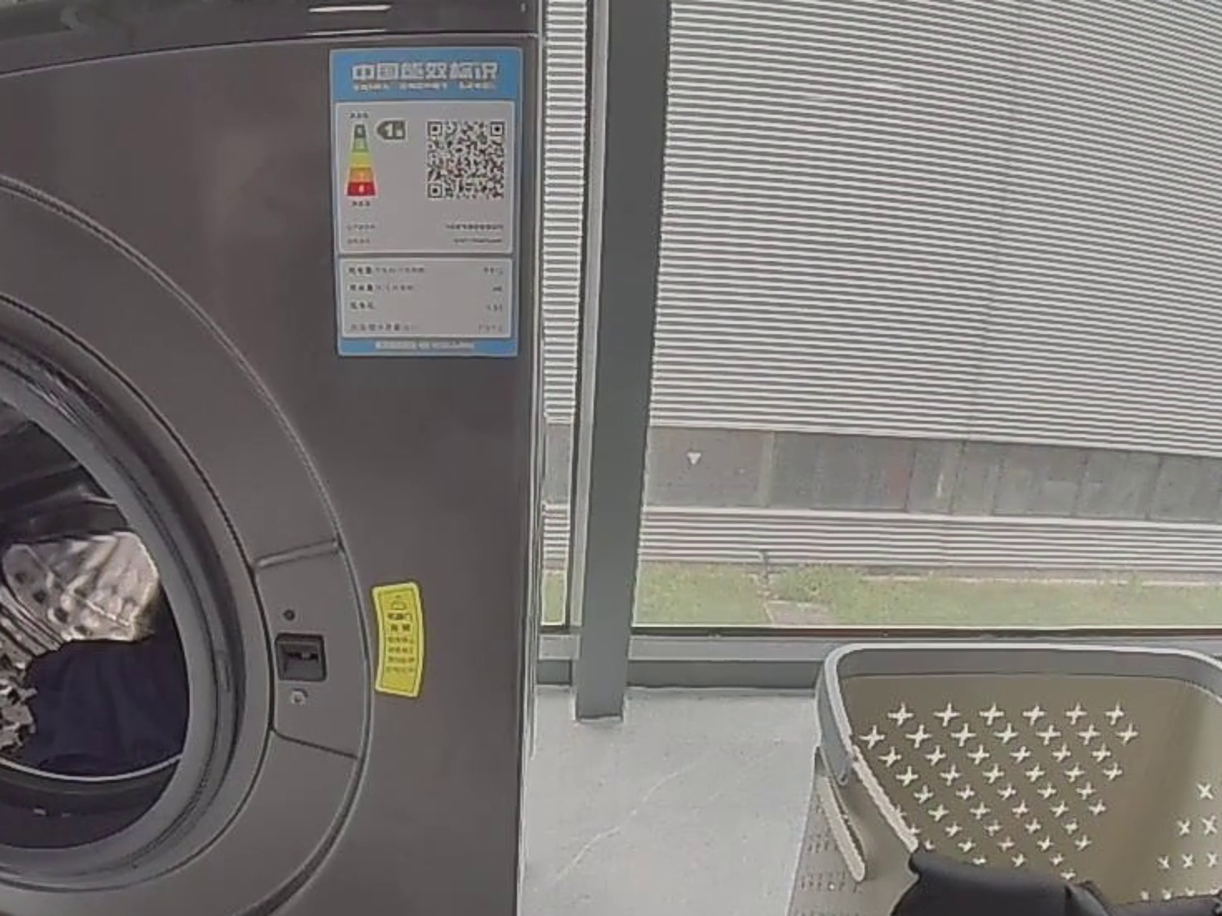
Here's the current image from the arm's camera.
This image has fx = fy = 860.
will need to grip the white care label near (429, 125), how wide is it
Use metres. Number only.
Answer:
0.065
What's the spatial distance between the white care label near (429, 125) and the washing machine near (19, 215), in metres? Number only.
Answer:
0.166
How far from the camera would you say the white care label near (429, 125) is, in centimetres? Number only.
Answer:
27.6
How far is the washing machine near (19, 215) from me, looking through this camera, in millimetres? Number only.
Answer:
298
